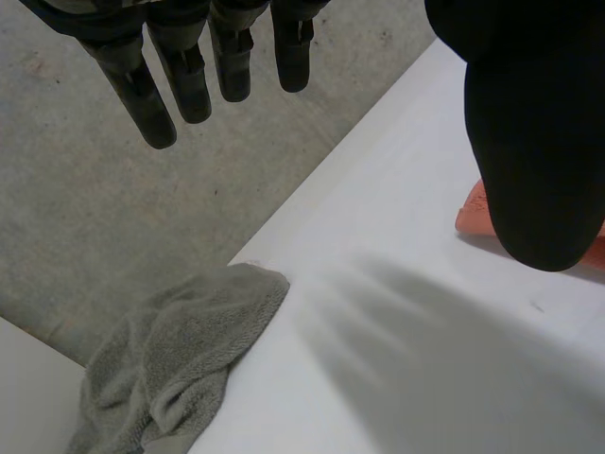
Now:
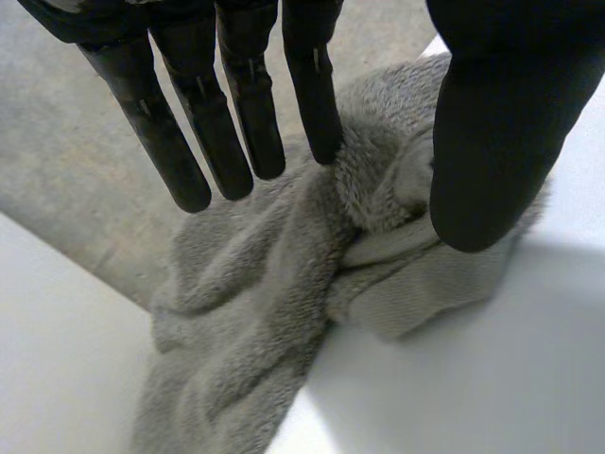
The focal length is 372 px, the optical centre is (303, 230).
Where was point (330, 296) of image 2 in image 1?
[143, 435]
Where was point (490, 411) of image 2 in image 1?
out of view
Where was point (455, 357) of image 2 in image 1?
out of view
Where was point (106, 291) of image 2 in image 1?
[55, 356]
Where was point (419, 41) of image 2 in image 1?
[301, 172]
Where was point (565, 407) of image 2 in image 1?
out of view
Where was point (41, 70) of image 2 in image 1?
[10, 202]
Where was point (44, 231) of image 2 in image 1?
[11, 312]
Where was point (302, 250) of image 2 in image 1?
[136, 408]
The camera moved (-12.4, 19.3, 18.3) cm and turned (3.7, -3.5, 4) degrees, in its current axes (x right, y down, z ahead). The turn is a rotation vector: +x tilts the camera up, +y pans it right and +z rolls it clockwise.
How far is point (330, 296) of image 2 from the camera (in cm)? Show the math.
In image 1: (143, 435)
Lens distortion: small
With the camera's turn undone = (143, 435) rotated by (-3.7, 3.5, -4) degrees = (179, 472)
Disparity in y = 472 - 296 = 176 px
Pixels from centre = 472 - 230 = 242 px
Depth = (focal length * move down - pixels from centre * move ahead) / disparity = (372 * 19.3 - 242 * 18.3) / 176 = (7179.6 - 4428.6) / 176 = 2751 / 176 = 15.6 cm
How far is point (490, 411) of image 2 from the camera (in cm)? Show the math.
In image 1: out of view, so can't triangulate
Depth by eye: about 8.9 cm
